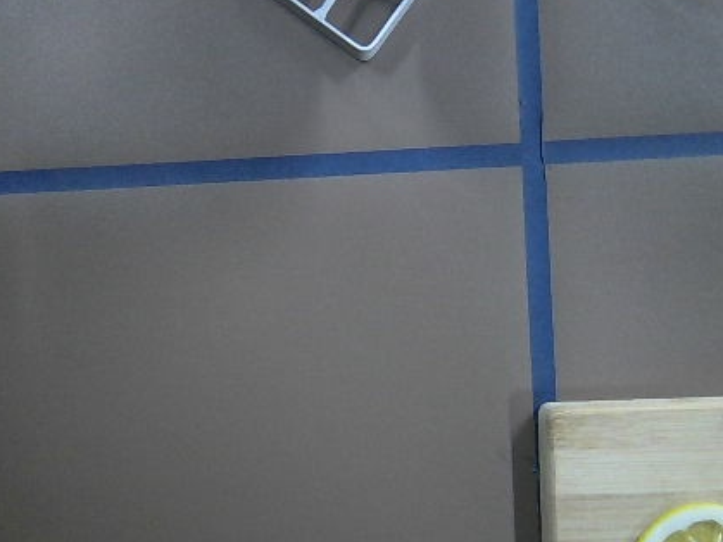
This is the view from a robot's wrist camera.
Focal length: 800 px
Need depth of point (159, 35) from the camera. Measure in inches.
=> Close to 13.7 in.
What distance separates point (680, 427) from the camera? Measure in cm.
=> It's about 32.8 cm away.
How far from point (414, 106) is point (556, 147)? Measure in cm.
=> Estimated: 6.2 cm.
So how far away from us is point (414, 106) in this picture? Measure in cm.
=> Somewhere near 34.8 cm.
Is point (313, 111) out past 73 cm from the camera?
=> no
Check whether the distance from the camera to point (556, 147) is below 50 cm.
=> yes
